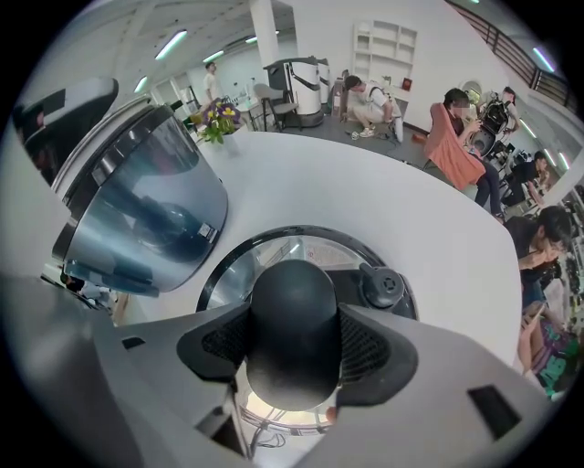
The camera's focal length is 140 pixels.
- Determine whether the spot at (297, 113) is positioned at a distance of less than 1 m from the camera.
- nope
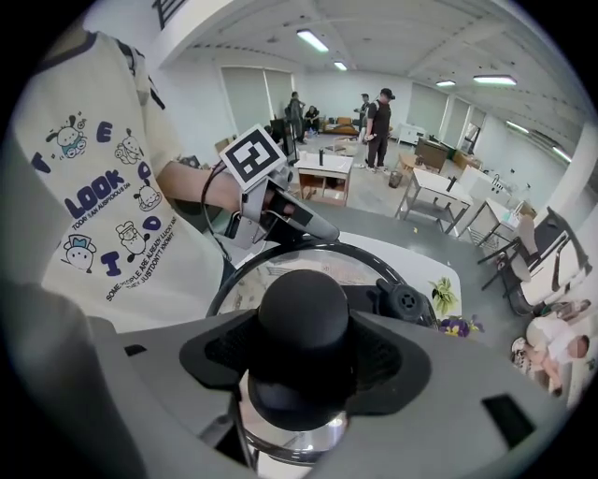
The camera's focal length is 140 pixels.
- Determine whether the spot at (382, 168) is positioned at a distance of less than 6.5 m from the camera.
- yep
